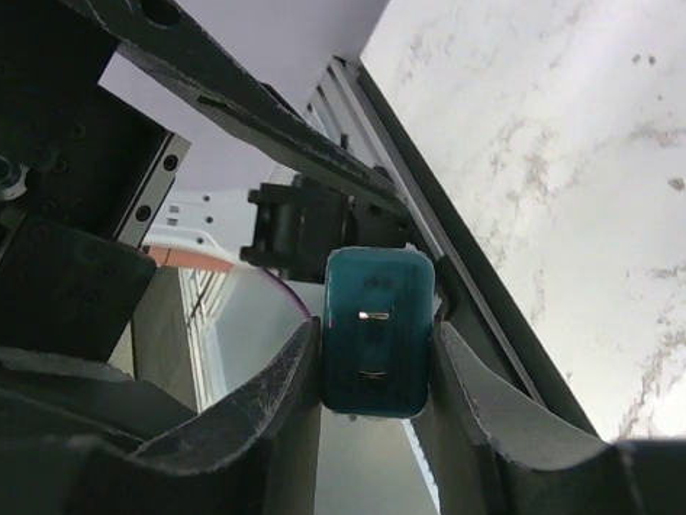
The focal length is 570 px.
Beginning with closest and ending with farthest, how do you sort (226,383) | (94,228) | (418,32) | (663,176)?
(94,228)
(663,176)
(418,32)
(226,383)

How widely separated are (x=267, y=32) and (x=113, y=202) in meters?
0.556

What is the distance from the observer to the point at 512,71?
1.485 ft

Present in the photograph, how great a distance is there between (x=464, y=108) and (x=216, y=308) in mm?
588

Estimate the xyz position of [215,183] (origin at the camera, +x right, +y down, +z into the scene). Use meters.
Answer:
(-0.180, -0.105, 0.821)

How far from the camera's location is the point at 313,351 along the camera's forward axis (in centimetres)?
12.4

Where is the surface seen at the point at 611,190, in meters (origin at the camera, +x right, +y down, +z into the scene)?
(0.177, -0.044, 0.360)

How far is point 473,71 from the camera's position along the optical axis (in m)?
0.495

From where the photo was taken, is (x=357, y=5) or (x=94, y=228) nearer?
(x=94, y=228)

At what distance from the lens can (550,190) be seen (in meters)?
0.404

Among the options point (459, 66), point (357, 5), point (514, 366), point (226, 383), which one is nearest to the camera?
point (514, 366)

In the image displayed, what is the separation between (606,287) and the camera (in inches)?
13.93

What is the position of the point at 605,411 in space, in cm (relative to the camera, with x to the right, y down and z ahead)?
(16.5, 9.7, 34.3)

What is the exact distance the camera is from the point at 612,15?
377 millimetres

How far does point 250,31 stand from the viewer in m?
0.683

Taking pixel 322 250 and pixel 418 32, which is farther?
pixel 418 32

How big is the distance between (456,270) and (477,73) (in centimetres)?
17.5

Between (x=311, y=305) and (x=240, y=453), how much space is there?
0.605m

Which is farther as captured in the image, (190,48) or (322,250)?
(322,250)

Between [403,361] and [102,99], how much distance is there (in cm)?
12.5

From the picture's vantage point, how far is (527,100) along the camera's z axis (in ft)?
1.429

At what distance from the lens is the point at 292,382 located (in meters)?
0.102

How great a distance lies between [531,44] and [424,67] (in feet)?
0.459
